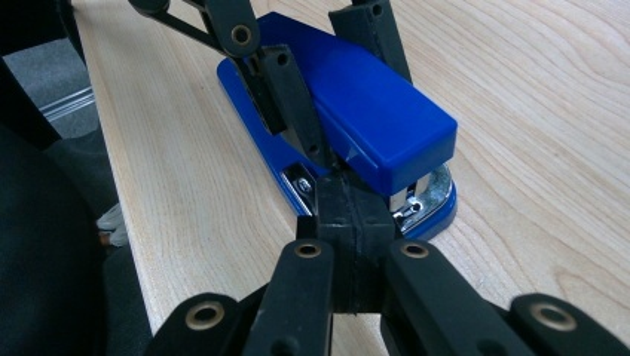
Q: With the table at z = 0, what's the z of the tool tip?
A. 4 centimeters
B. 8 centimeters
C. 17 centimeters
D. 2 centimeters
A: D. 2 centimeters
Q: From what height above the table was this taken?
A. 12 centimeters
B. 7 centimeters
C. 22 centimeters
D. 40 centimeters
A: A. 12 centimeters
